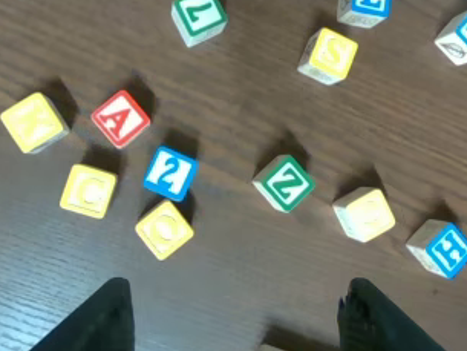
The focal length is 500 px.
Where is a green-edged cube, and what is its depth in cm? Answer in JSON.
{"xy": [201, 20], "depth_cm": 34.9}
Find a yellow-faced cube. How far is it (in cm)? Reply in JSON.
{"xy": [34, 123], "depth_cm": 32.6}
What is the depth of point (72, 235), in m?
0.354
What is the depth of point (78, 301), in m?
0.352
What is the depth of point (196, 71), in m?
0.377
